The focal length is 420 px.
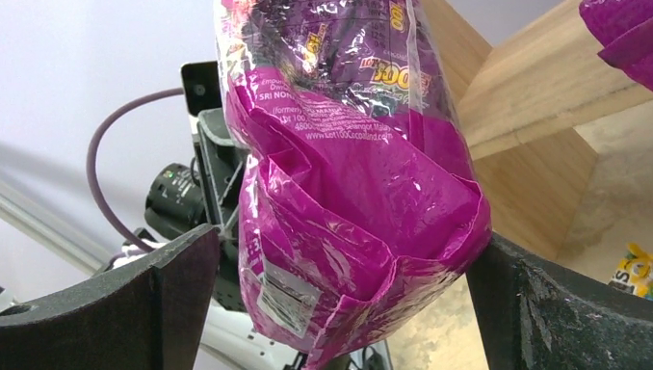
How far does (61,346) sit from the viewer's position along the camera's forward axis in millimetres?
68

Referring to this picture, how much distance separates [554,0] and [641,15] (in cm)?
62.2

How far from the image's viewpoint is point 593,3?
0.21 meters

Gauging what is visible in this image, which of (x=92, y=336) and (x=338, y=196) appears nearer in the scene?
(x=92, y=336)

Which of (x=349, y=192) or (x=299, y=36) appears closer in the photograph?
(x=349, y=192)

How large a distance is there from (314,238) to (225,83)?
0.183 feet

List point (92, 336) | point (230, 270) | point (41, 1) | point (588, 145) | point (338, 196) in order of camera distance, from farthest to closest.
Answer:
point (41, 1), point (588, 145), point (230, 270), point (338, 196), point (92, 336)

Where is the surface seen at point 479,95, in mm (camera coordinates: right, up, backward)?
(163, 95, -440)

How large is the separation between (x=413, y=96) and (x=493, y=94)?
320 mm

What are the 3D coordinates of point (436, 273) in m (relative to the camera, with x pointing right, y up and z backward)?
(0.027, -0.022, -0.102)

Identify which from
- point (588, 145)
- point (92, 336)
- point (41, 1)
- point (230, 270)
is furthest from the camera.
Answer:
point (41, 1)

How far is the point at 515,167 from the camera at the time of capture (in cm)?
49.6

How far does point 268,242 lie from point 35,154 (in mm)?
881

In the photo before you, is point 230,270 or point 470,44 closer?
point 230,270

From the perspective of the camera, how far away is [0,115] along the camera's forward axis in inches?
31.23

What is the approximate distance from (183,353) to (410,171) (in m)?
0.08

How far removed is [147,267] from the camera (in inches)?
4.00

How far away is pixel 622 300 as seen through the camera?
3.09 inches

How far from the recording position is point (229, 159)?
28.8 cm

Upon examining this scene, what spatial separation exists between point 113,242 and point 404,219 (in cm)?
88.1

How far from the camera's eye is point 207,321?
1.834 ft

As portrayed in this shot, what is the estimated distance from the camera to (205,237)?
0.14 metres

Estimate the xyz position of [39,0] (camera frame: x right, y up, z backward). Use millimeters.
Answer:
(-493, 317, -738)
